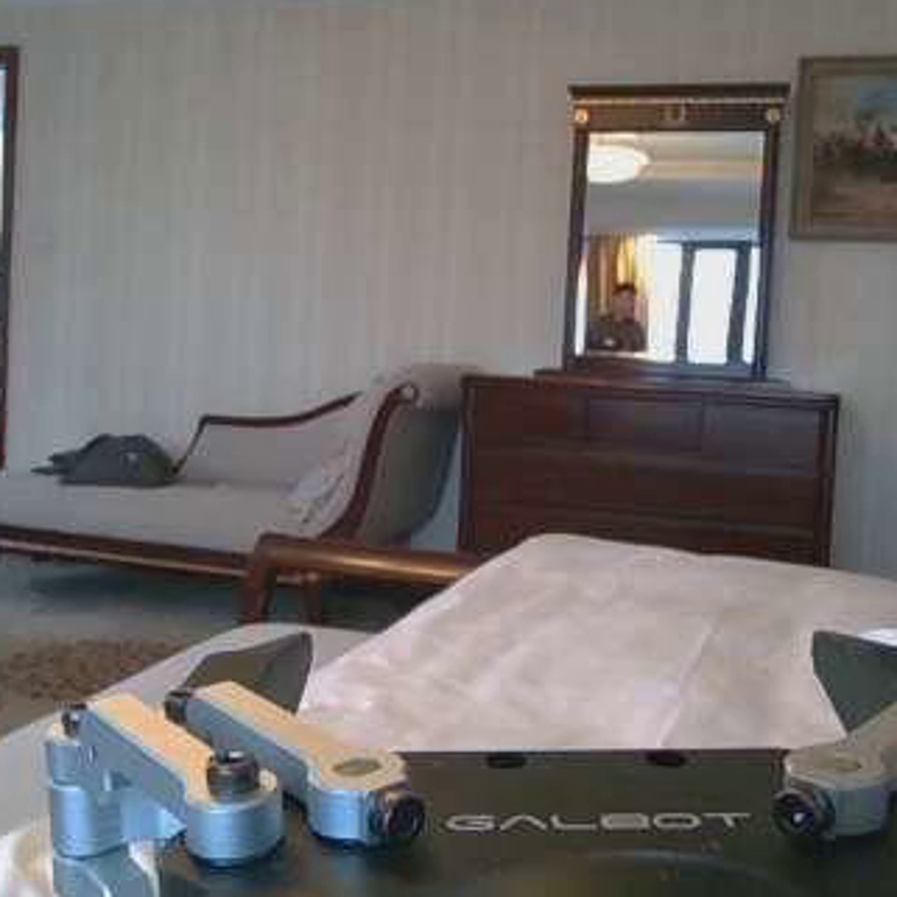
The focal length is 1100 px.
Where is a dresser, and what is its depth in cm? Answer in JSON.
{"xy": [688, 465], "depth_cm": 324.6}
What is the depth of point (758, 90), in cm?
353.0
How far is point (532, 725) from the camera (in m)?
0.999
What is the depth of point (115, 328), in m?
4.207
